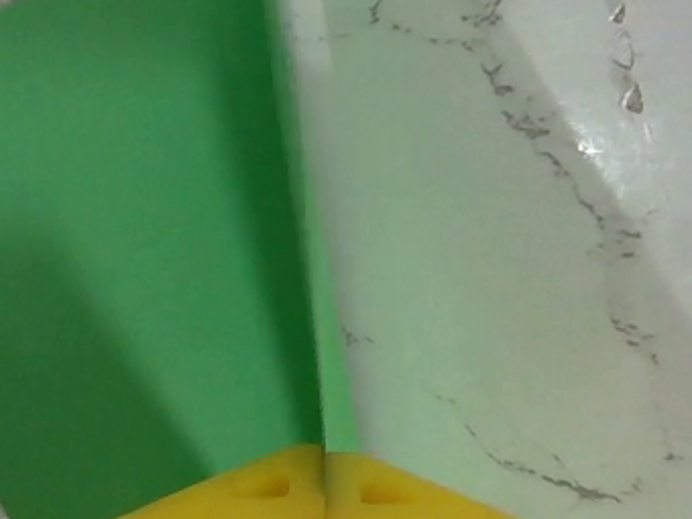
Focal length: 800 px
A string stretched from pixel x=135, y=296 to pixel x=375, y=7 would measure 5.5 cm.
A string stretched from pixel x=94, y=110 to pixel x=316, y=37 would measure 4.0 cm.
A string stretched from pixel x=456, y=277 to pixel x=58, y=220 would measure 5.5 cm.
